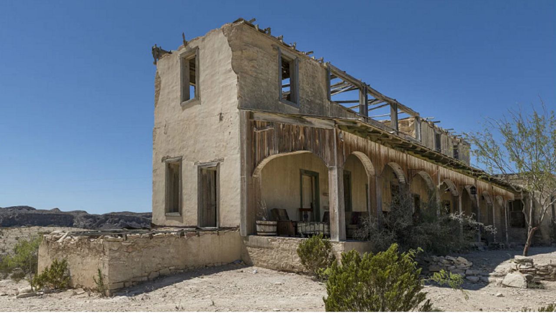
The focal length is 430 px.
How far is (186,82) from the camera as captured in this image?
13945 millimetres

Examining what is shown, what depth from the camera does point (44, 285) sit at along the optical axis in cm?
952

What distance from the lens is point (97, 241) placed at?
9.00 metres

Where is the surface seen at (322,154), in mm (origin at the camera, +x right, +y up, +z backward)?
(1051, 57, -10188)

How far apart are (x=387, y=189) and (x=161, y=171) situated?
343 inches

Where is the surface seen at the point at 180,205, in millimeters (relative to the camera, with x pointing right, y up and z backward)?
(-3027, -1524, -13203)

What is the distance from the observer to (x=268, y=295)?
8.12 meters

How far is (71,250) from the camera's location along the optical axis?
966 centimetres

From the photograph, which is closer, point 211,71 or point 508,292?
point 508,292

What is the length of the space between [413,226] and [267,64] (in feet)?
20.4

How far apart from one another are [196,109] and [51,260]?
569cm

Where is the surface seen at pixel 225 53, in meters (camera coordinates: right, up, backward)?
(-1.51, 2.94, -12.24)

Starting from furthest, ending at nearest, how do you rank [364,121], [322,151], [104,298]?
[364,121] → [322,151] → [104,298]

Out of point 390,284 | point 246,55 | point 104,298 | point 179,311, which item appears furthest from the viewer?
point 246,55

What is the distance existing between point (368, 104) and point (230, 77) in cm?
725

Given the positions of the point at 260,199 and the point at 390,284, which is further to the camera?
the point at 260,199

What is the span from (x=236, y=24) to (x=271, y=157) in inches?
160

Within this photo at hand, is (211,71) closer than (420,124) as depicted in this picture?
Yes

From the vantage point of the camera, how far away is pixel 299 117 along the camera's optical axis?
10.6 meters

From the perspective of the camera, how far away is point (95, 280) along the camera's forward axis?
28.7 ft

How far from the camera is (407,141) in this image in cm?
1179

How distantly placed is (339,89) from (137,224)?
18.5m

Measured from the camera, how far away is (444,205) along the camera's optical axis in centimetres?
1412
